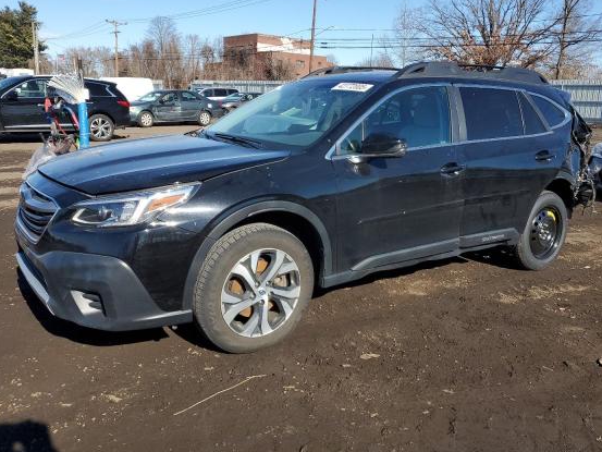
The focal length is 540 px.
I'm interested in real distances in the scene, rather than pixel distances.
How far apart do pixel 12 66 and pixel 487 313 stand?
78960mm

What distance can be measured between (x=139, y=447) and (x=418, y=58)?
41917mm

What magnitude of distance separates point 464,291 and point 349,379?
1.88 metres

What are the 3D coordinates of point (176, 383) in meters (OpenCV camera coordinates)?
(-0.71, 0.90, 3.10)

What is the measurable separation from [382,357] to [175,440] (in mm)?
1418

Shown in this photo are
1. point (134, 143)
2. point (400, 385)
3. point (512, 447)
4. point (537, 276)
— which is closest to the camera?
point (512, 447)

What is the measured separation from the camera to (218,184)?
315 centimetres

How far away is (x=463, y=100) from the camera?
14.4 ft

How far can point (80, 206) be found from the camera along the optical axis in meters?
3.02

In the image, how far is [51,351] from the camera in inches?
134

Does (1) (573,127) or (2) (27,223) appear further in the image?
(1) (573,127)

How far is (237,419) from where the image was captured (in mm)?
2792

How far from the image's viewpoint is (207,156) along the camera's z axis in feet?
11.5

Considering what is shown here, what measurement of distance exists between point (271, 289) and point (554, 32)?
139 feet

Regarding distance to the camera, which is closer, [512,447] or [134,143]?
[512,447]

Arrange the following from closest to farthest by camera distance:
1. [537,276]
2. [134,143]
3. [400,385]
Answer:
[400,385], [134,143], [537,276]

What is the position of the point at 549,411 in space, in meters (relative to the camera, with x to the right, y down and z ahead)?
(1.34, 1.00, 2.91)

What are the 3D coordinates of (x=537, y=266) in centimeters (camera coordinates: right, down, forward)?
(229, 39, 519)

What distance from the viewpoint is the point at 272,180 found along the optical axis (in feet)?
10.9

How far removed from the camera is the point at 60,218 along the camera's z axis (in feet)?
10.0

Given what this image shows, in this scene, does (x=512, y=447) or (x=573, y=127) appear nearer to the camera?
(x=512, y=447)

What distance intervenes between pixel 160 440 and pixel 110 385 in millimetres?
620

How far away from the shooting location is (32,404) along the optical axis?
2867 millimetres
